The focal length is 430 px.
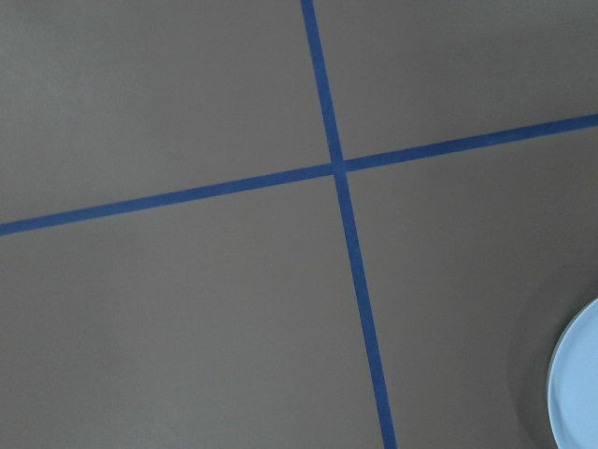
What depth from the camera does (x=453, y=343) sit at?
329mm

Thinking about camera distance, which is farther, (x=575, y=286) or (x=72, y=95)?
(x=72, y=95)

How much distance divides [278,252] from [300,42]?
0.534 feet

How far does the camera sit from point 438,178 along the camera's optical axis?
32.8cm

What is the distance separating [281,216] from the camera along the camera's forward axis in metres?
0.34

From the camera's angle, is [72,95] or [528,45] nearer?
[528,45]

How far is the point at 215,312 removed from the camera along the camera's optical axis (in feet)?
1.12

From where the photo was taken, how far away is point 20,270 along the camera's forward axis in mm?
354

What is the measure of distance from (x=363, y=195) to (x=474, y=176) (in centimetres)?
8.4

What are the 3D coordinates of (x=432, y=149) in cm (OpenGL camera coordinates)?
(10.2, 5.9, -33.2)

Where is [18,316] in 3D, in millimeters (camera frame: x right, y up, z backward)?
(-231, -74, -355)

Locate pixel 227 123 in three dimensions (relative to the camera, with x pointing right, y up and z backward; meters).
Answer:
(-0.056, 0.080, -0.340)

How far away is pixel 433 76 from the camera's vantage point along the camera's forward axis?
32.8 cm

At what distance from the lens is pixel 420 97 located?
32.9 cm

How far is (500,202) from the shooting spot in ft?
1.07

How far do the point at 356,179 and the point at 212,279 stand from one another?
137 millimetres

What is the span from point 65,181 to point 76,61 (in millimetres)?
97

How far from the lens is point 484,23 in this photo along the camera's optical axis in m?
0.33

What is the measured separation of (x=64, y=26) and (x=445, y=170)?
0.32 m

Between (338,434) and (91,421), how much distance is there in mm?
201
